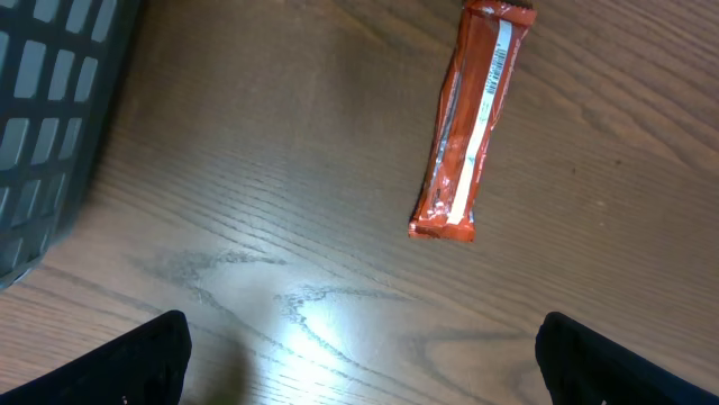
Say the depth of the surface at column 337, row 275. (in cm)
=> 29.7 centimetres
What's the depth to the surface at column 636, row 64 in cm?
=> 28.0 centimetres
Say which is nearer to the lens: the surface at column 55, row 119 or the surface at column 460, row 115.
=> The surface at column 55, row 119
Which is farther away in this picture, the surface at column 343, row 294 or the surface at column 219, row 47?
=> The surface at column 343, row 294
